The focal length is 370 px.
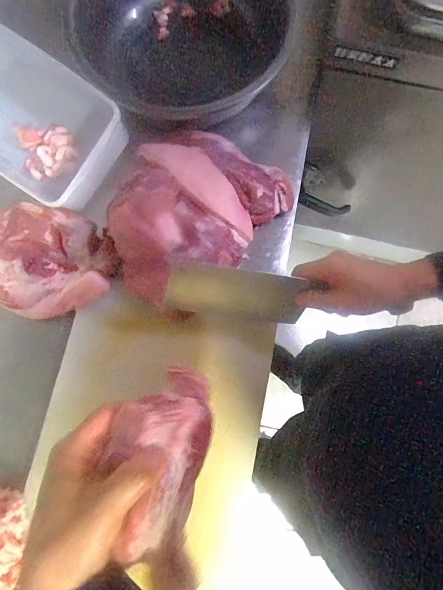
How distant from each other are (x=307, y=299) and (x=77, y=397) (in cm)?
33.6

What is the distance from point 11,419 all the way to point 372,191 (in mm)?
835

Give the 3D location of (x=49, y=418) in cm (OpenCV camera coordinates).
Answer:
(-22.5, 16.1, 47.8)

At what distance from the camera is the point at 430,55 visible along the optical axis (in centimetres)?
48.2

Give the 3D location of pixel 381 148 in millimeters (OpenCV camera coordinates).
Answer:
(314, -288, 717)

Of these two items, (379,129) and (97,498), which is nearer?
(97,498)

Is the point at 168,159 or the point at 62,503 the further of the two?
the point at 168,159

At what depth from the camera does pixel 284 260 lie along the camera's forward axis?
559 mm

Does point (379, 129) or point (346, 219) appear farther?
point (346, 219)

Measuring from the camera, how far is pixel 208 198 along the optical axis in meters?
0.514

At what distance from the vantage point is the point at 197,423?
285 millimetres

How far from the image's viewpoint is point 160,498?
0.871 ft

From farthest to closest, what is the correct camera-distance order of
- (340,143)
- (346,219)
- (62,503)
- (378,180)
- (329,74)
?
(346,219)
(378,180)
(340,143)
(329,74)
(62,503)

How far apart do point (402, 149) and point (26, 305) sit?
0.719 m

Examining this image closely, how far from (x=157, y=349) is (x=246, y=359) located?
0.134 meters

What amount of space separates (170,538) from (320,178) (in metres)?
0.758

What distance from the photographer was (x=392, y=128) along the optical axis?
65.6 centimetres

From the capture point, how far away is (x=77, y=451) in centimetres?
26.2

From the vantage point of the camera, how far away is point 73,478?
0.248m

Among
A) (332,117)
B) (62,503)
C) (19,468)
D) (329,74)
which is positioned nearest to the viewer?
(62,503)

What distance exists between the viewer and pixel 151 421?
0.265 metres

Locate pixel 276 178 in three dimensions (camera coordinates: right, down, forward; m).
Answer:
(0.085, -0.181, 0.567)

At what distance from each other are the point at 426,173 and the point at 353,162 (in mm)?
148
